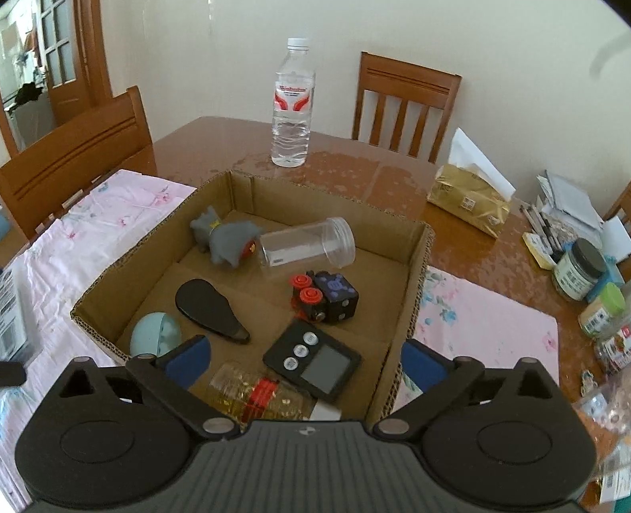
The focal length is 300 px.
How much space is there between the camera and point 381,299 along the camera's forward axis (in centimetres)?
29.8

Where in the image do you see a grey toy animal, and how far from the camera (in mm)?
(229, 241), 285 mm

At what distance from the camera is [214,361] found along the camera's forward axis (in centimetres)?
23.3

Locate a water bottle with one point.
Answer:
(291, 105)

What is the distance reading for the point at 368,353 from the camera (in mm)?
247

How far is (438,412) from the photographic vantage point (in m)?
0.060

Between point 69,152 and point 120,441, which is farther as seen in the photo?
point 69,152

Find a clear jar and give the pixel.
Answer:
[309, 247]

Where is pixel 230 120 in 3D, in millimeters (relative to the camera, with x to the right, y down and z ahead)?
(-202, -332, 646)

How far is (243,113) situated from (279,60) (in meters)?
0.342

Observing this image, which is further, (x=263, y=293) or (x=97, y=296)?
(x=263, y=293)

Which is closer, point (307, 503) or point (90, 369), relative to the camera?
point (307, 503)

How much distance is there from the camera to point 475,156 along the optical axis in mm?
366

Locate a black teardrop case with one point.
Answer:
(209,310)

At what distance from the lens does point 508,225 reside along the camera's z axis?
442 millimetres

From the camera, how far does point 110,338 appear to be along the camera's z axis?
0.747 ft

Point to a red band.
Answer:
(261,396)

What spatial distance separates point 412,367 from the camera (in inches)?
4.71

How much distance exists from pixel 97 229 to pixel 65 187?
8.98 inches

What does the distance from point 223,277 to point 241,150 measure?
1.066 feet

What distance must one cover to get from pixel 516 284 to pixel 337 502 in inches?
16.48

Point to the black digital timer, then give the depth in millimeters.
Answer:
[313, 362], 230 millimeters

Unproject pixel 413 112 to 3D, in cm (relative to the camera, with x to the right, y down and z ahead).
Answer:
(38.1, -56.0, 101.3)
